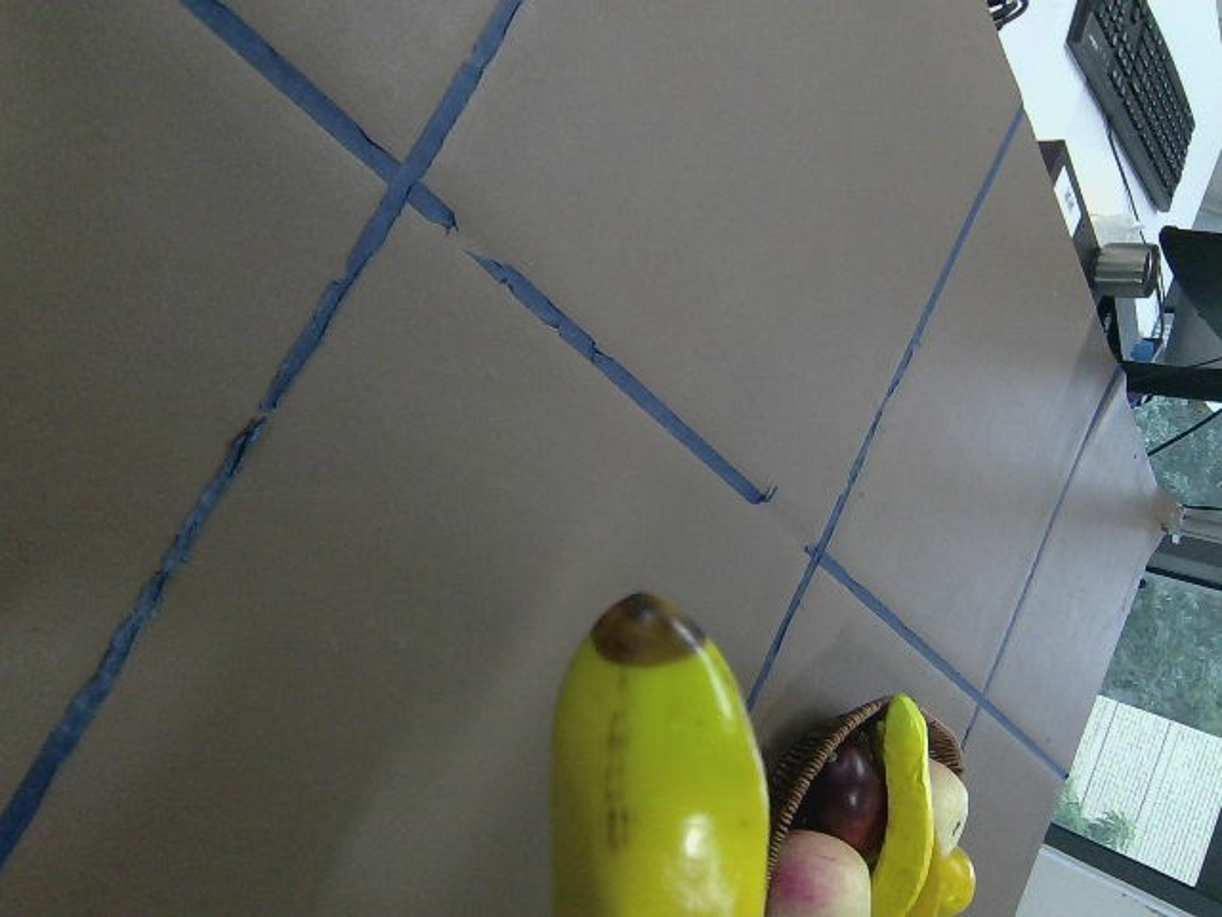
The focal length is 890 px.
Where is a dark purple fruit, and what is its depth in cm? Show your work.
Pixel: (842, 807)
Opposite edges: (835, 836), (869, 753)
Size in pixels = √((869 - 835)² + (836 - 753)²) = 90 px
Actual size ≈ 6.1 cm
Depth = focal length × actual size / size in pixels = 890 × 6.1 / 90 = 60.3 cm
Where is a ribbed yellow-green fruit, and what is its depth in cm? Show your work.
Pixel: (659, 791)
Opposite edges: (552, 755), (758, 755)
Size in pixels = 758 - 552 = 206 px
Actual size ≈ 3.2 cm
Depth = focal length × actual size / size in pixels = 890 × 3.2 / 206 = 13.8 cm
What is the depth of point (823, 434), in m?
0.594
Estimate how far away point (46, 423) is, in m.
0.280
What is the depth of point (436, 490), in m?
0.387
